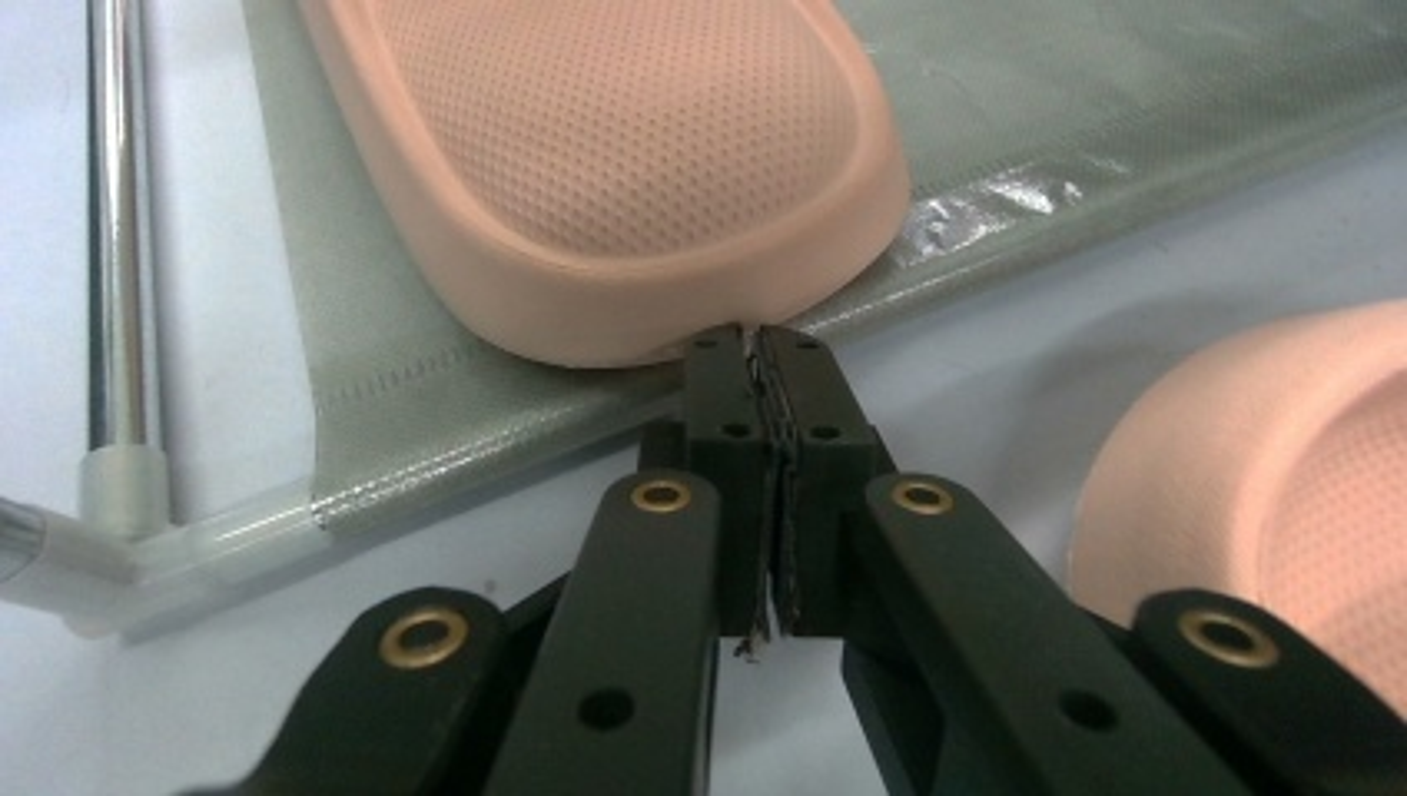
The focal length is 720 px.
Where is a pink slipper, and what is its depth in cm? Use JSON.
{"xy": [615, 150], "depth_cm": 11.0}
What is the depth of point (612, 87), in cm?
11.3
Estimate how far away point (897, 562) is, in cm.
6.6
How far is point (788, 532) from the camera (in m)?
0.082
